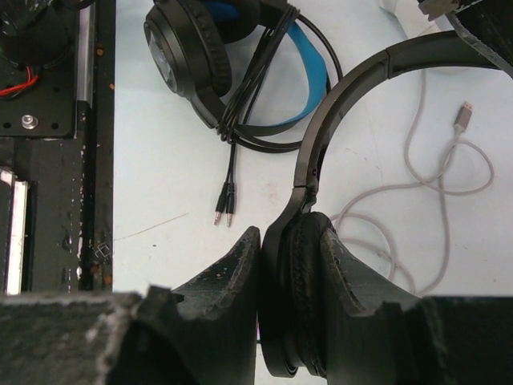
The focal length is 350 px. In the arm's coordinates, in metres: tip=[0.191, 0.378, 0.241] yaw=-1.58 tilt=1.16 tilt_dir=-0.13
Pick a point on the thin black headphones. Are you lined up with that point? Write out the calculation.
Thin black headphones: pixel (292, 305)
Going straight down, the gripper lands at: (289, 234)
Error right in the image ~ -0.005 m
Error up in the image ~ -0.028 m
Image right, in the arm's axes = (cos(yaw), sin(yaw)) = (cos(-1.58), sin(-1.58)) = (-0.009, -1.000)
Image up, in the arm's axes = (-sin(yaw), cos(yaw)) = (1.000, -0.009)
Move = error right * image right + error up * image up = -0.005 * (-0.009, -1.000) + (-0.028) * (1.000, -0.009) = (-0.028, 0.005) m
New position = tip + move = (0.191, 0.378) + (-0.028, 0.005) = (0.163, 0.383) m
Distance to move = sqrt((-0.028)**2 + 0.005**2) = 0.028 m
Lined up (within 0.02 m)? 0.028 >= 0.02, so no
